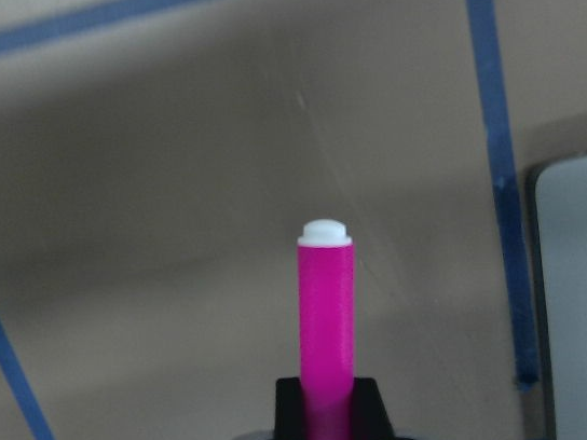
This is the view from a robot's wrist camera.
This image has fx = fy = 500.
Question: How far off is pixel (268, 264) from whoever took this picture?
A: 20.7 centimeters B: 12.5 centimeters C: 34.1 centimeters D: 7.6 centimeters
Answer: A

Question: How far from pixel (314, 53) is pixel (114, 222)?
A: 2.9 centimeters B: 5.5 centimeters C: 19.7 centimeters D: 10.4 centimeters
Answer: D

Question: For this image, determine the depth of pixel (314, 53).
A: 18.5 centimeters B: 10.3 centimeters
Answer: A

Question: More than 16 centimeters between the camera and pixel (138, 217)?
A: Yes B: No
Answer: A

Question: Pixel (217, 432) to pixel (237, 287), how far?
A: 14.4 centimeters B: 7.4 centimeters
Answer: B

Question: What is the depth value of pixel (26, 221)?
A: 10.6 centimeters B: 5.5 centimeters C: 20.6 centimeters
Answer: C

